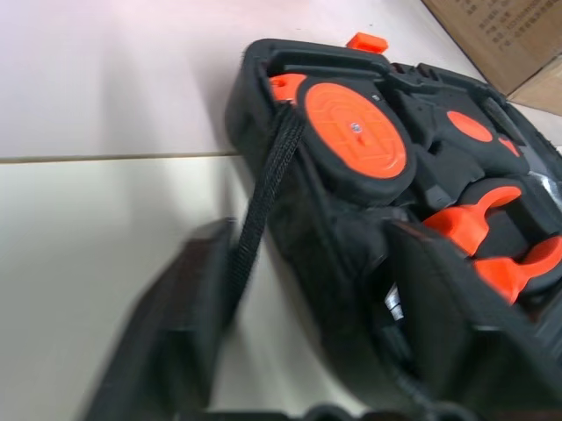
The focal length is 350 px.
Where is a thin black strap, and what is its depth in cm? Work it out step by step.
Position in the image: (287, 126)
Endpoints: (226, 324), (294, 108)
Apparent size = √((294 − 226)² + (324 − 108)²) = 226 px
Physical size ≈ 6.6 cm
Depth = focal length × physical size / apparent size = 350 × 6.6 / 226 = 10.2 cm
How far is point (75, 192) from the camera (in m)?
0.097
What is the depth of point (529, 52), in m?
0.353
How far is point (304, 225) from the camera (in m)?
0.101
